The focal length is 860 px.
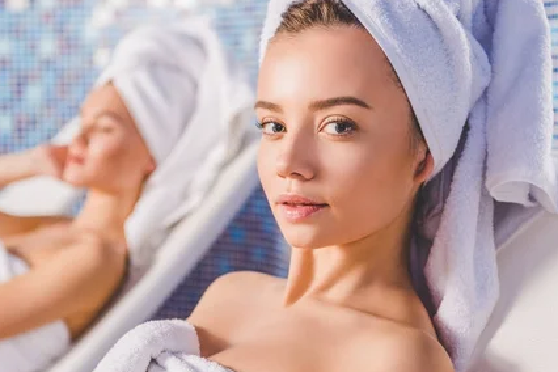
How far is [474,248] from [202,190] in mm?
1038

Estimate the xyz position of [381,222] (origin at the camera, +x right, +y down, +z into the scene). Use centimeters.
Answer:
(13, 5, 112)

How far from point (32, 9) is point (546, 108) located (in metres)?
2.48

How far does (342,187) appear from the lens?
1.06 metres

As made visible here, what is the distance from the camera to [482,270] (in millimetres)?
1145

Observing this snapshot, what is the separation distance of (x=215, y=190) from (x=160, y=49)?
1.25ft

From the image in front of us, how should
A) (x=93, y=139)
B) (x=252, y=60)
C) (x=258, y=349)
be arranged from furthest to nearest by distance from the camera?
(x=252, y=60)
(x=93, y=139)
(x=258, y=349)

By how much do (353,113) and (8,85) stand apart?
2413mm

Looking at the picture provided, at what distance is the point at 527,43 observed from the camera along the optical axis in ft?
3.79

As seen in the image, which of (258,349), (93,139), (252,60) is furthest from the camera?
(252,60)

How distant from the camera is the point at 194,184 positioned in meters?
2.12

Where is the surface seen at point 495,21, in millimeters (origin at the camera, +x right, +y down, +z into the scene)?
(302, -229, 1197)

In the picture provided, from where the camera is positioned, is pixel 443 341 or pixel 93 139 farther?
pixel 93 139

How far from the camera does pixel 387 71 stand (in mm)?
1069

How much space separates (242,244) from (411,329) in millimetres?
1753

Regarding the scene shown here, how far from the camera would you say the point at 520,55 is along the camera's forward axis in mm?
1163

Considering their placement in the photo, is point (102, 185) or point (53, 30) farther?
point (53, 30)

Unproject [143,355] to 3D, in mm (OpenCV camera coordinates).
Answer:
(-172, 215, 1086)

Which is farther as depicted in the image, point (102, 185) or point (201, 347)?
point (102, 185)

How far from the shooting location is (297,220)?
3.53 feet

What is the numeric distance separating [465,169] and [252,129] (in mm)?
1141

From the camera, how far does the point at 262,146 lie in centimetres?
115

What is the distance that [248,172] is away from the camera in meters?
2.08
